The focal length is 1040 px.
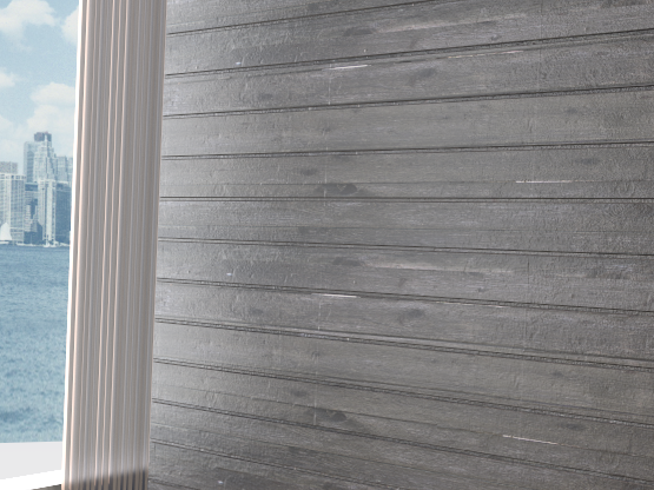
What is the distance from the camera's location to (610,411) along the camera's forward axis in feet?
7.78

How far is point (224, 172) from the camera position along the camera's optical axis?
122 inches

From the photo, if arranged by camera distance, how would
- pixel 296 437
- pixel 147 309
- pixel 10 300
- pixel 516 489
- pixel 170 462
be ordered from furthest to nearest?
pixel 10 300 → pixel 147 309 → pixel 170 462 → pixel 296 437 → pixel 516 489

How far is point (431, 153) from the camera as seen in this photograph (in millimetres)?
2684

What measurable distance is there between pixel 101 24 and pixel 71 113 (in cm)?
2927

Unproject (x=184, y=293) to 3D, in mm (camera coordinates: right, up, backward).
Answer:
(-436, -150, -3186)

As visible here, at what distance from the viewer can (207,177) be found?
3.15 m

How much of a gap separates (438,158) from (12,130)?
30.3 metres

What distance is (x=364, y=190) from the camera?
280 centimetres

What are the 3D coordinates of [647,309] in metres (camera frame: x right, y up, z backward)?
(0.72, -0.14, -2.33)

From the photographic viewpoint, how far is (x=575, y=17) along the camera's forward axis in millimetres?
2466

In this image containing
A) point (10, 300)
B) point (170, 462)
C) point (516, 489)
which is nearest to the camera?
point (516, 489)

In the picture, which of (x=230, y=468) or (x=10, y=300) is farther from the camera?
(x=10, y=300)

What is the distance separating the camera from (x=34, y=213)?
103ft

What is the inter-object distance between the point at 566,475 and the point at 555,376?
233 mm

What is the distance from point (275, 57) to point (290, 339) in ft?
2.64

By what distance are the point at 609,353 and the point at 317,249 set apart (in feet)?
2.88

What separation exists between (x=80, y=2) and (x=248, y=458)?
1685 millimetres

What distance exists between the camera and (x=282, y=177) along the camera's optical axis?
2973mm

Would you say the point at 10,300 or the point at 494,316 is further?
the point at 10,300

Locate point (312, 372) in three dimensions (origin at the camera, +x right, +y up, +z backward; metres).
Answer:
(-0.04, -0.35, -2.88)

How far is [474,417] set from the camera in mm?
2580

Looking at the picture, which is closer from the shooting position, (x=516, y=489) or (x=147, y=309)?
(x=516, y=489)
